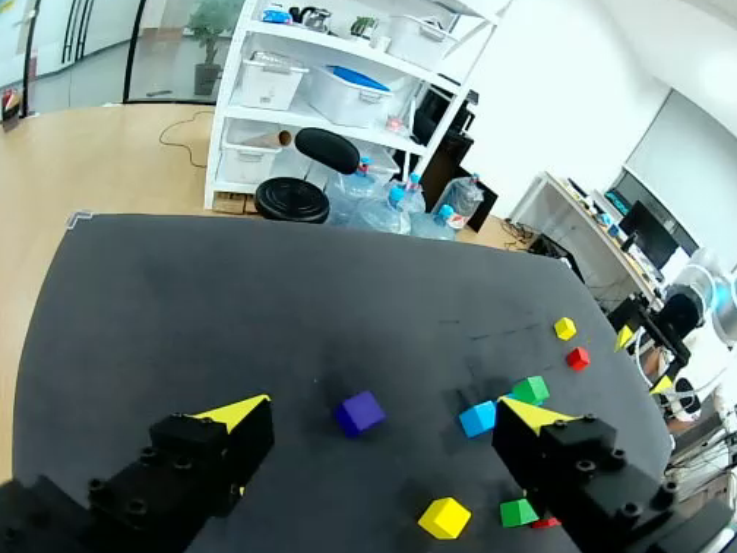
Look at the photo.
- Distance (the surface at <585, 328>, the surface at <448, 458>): 54.2 cm.
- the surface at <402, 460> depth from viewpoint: 25.9 cm.
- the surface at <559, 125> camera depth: 217.8 cm.
